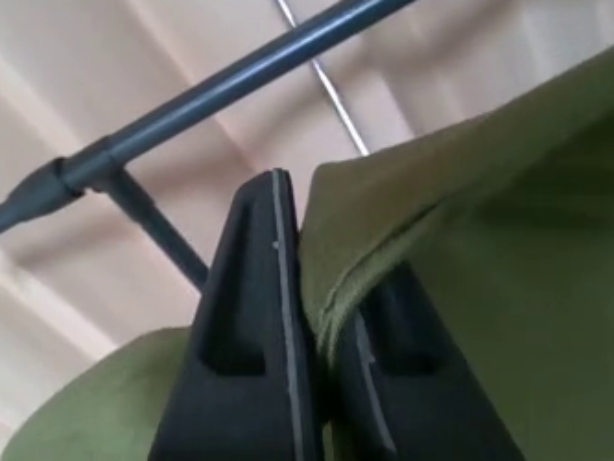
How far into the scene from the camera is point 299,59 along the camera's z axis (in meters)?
0.39

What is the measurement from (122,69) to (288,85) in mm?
161

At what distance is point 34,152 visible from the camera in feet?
1.97

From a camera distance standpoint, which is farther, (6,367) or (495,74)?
(6,367)

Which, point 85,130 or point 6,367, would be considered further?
point 6,367

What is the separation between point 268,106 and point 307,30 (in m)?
0.24

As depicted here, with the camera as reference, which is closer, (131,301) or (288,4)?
(288,4)

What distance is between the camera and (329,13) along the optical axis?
0.38 metres

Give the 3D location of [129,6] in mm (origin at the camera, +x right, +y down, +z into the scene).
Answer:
(-161, -204, 537)

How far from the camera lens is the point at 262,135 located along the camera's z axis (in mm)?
654

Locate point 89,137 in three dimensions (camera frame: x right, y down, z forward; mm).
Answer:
(-217, -93, 589)

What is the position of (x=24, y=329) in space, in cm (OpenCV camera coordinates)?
(-38.2, 13.4, 79.6)

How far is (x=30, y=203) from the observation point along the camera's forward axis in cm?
43.0

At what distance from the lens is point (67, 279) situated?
719 mm

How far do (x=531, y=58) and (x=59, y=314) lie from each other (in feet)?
2.04

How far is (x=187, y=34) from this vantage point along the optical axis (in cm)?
55.7

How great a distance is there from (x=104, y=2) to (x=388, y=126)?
289 millimetres

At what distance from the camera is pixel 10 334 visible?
797 millimetres

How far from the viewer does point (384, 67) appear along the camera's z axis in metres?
0.62

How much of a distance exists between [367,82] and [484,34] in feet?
0.45

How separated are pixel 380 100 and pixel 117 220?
347mm
